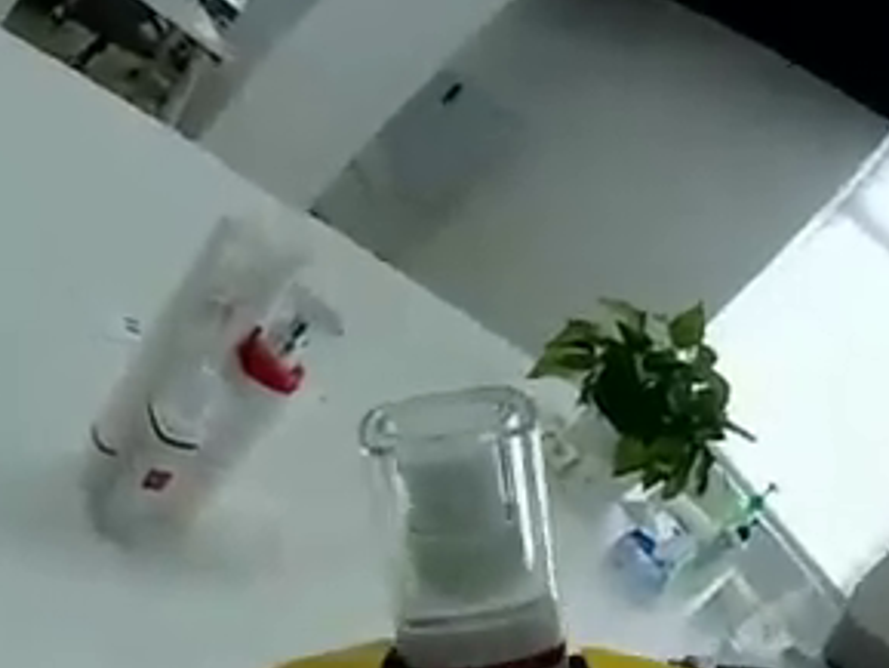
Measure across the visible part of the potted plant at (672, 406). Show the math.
Actual span ~ 32.9 cm
Edge pixels: (600, 320), (715, 457)
Apparent span = sqrt((715 - 600)**2 + (457 - 320)**2) = 179 px
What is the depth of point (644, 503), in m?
1.34
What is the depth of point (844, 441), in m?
2.14
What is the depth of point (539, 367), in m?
1.27
